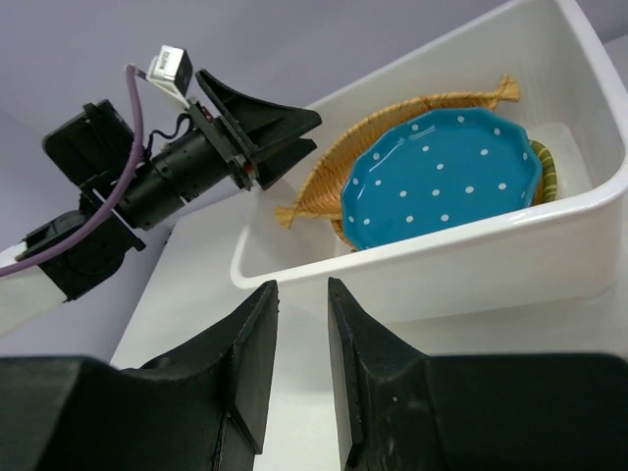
<question>gripper to the plate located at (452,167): go left or go right?</question>
<answer>right</answer>
<question>Given the gripper's current pointing direction, how far ahead of the fingertips is the plate?</question>
<answer>228 millimetres</answer>
